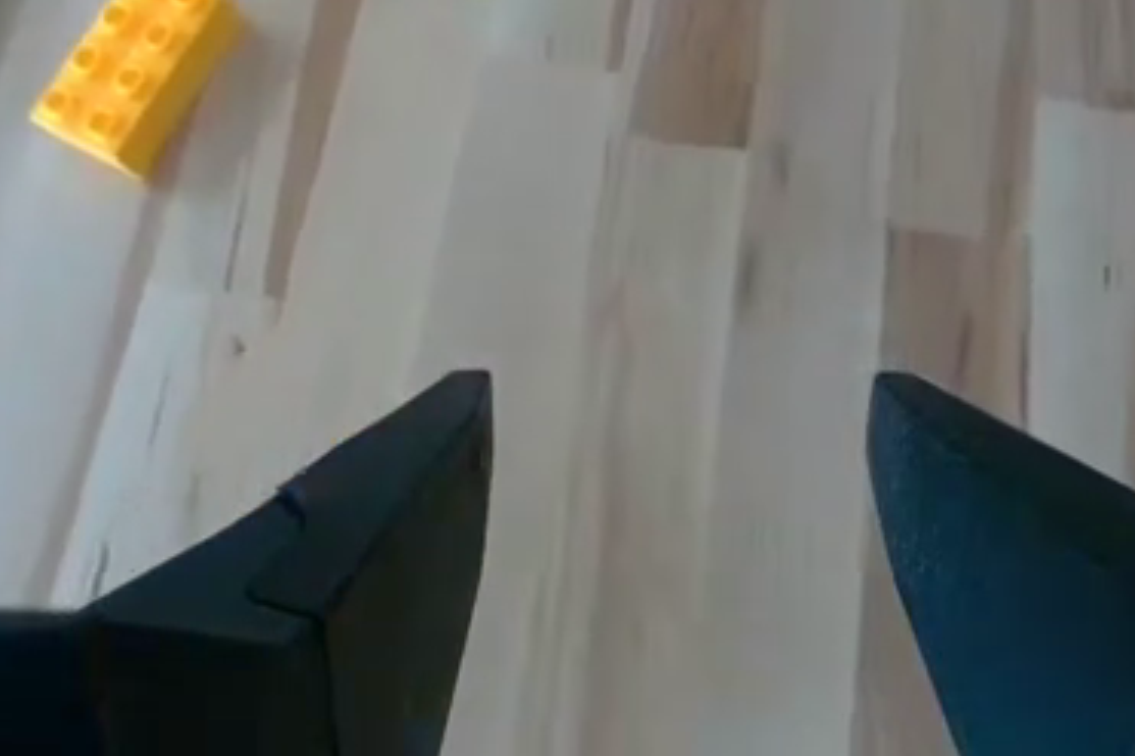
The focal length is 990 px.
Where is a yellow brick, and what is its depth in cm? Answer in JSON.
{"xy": [114, 105], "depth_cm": 29.9}
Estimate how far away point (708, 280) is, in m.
0.30
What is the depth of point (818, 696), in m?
0.26
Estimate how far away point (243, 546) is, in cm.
6.6
